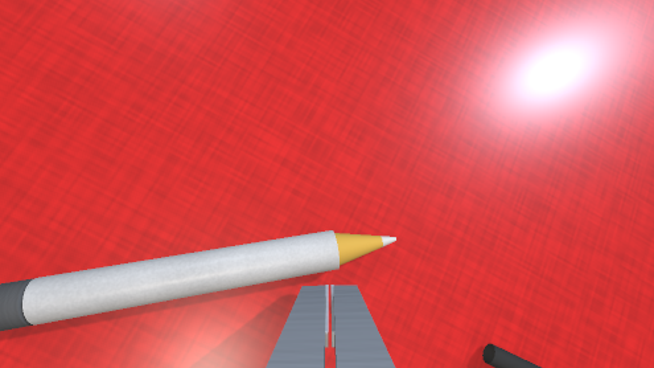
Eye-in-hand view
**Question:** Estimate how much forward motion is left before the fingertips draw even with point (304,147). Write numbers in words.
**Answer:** two centimetres

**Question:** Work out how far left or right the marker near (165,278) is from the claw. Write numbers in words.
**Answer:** left by four centimetres

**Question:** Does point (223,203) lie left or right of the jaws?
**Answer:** left

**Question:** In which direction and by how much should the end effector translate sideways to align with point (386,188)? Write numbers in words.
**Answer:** right by two centimetres

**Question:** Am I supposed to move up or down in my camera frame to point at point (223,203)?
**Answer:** up

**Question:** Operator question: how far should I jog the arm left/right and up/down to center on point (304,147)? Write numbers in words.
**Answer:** left by one centimetre, then up by four centimetres

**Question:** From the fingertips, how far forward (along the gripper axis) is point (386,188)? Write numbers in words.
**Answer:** two centimetres

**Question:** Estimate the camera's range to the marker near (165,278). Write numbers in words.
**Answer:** nine centimetres

